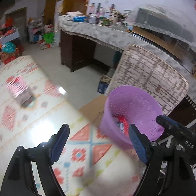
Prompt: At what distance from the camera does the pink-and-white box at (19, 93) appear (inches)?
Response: Around 7.5in.

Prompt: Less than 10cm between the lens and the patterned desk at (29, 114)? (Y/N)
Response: N

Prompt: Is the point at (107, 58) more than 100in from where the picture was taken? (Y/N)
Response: N

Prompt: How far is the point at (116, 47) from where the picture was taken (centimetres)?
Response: Depth: 77.3cm.

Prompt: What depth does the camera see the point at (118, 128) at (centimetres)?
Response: 20.2cm or so.

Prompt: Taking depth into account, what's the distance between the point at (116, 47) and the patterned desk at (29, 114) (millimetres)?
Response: My estimate is 859mm.

